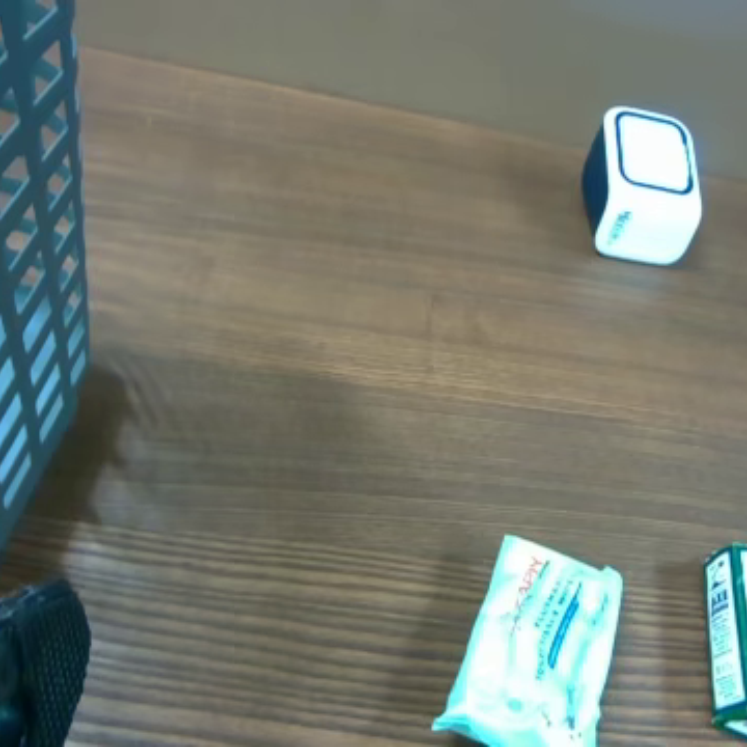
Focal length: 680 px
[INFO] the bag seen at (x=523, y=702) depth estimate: 12 inches
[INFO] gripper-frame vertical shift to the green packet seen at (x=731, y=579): 8 inches down
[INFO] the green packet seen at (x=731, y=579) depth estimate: 15 inches
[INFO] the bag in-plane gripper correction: 2 inches to the right and 8 inches down
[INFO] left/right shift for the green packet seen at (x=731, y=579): 7 inches to the right
